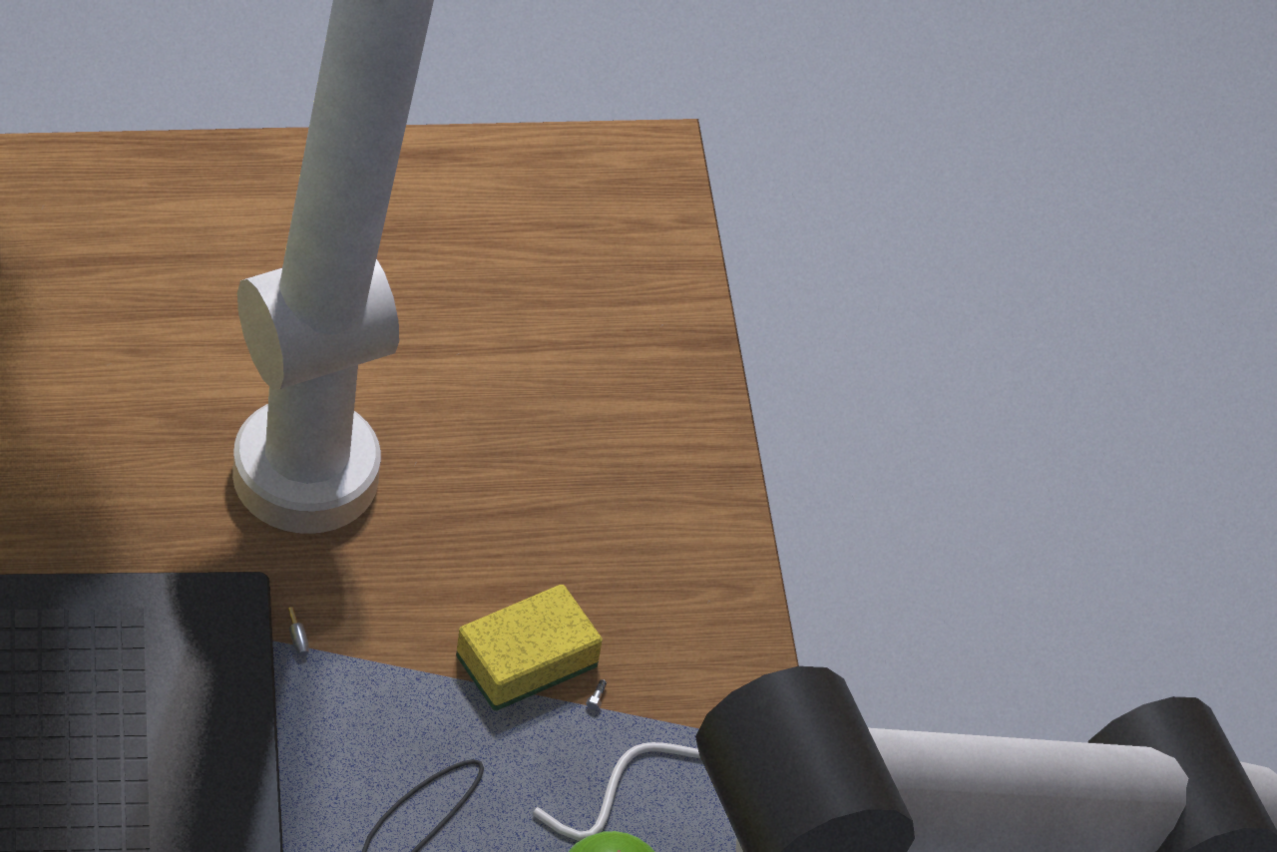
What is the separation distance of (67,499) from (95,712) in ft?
0.662

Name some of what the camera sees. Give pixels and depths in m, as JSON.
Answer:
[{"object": "sponge", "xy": [529, 646], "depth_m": 3.119}, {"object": "bolt", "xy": [597, 695], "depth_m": 3.132}]

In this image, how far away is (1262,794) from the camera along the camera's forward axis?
279.6 cm

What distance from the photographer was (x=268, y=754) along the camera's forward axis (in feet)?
10.052

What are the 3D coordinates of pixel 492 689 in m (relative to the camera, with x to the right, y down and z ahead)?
(-0.105, 0.189, 3.109)

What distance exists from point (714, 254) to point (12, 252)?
0.549 m

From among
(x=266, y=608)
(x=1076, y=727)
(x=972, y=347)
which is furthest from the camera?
(x=972, y=347)

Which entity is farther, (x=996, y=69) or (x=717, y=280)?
(x=996, y=69)

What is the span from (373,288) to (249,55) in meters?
1.311

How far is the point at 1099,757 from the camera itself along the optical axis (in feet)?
8.879

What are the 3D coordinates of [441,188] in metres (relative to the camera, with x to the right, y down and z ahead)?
(-0.156, -0.189, 3.434)

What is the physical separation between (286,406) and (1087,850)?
2.428 ft

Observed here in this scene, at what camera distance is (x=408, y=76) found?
2.804 m

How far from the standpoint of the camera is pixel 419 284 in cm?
336.8

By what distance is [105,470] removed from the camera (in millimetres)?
3222

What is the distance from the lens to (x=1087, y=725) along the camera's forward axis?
12.879 ft

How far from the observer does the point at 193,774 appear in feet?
9.995

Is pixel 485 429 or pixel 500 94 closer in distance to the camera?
pixel 485 429
